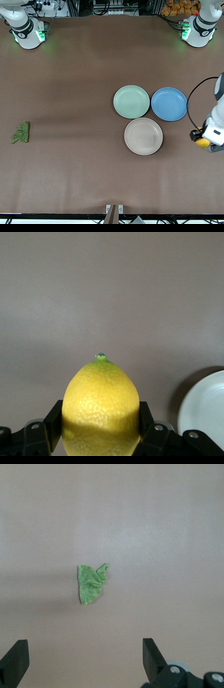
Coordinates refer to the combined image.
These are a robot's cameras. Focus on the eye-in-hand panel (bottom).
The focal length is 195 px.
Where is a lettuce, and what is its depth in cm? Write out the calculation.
Pixel: (92, 583)
Edges: (78, 585), (104, 583)
Size in pixels = sqrt((104 - 78)^2 + (585 - 583)^2) = 26 px
True size: about 7.7 cm
Distance = focal length * true size / size in pixels = 195 * 7.7 / 26 = 57.8 cm
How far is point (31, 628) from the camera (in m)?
0.589
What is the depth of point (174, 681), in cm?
9.5
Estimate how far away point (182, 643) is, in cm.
60.0
